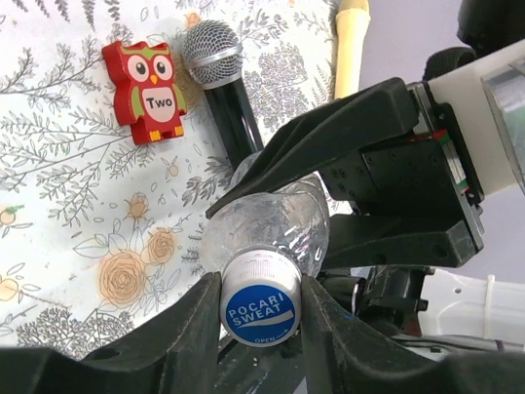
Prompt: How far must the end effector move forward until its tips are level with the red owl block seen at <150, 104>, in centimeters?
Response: 16.9 cm

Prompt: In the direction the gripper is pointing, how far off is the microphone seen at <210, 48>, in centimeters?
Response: 21.9 cm

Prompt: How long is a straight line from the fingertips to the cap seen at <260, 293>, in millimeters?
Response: 20 mm

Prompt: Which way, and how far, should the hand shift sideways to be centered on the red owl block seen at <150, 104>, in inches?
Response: left: 3.3 in

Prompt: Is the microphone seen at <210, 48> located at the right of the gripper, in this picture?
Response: no

